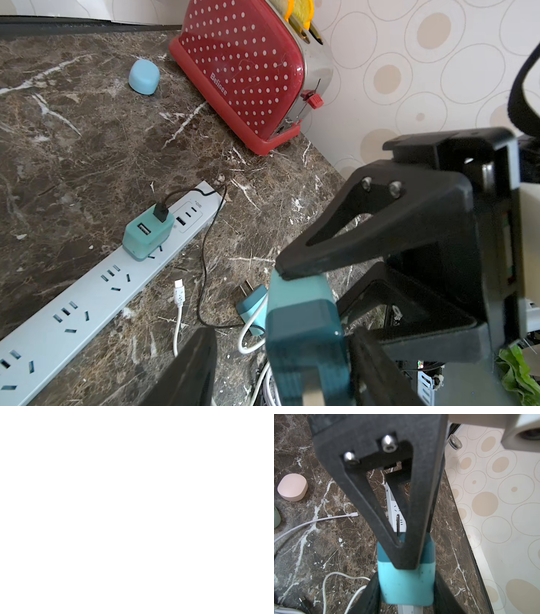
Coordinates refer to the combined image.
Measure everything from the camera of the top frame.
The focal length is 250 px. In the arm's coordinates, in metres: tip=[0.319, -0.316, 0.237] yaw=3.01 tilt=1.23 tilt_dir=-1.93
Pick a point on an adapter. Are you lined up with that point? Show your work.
Adapter: pixel (306, 346)
Where the gripper would land, going straight down: (280, 339)
Error right in the image ≈ 0.000 m
Error up in the image ≈ -0.005 m
Image right, in the arm's axes = (cos(yaw), sin(yaw)) = (cos(3.01), sin(3.01)) = (-0.991, 0.131)
Image up, in the arm's axes = (-sin(yaw), cos(yaw)) = (-0.131, -0.991)
Move = error right · image right + error up · image up = 0.000 · (-0.991, 0.131) + (-0.005) · (-0.131, -0.991) = (0.001, 0.005) m
Target = tip + move = (0.319, -0.316) + (0.001, 0.005) = (0.320, -0.311) m
Length of the move = √(0.001² + 0.005²) = 0.005 m
Lined up (within 0.02 m)? 0.005 < 0.02, so yes
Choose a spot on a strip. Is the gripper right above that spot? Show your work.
Strip: pixel (82, 307)
Where the gripper would land, going straight down: (280, 339)
Error right in the image ≈ -0.083 m
Error up in the image ≈ 0.049 m
Image right, in the arm's axes = (cos(yaw), sin(yaw)) = (cos(3.01), sin(3.01)) = (-0.991, 0.131)
Image up, in the arm's axes = (-sin(yaw), cos(yaw)) = (-0.131, -0.991)
Move = error right · image right + error up · image up = -0.083 · (-0.991, 0.131) + 0.049 · (-0.131, -0.991) = (0.076, -0.059) m
Target = tip + move = (0.319, -0.316) + (0.076, -0.059) = (0.395, -0.375) m
Length of the move = √(0.076² + (-0.059)²) = 0.096 m
Lined up (within 0.02 m)? 0.096 ≥ 0.02, so no
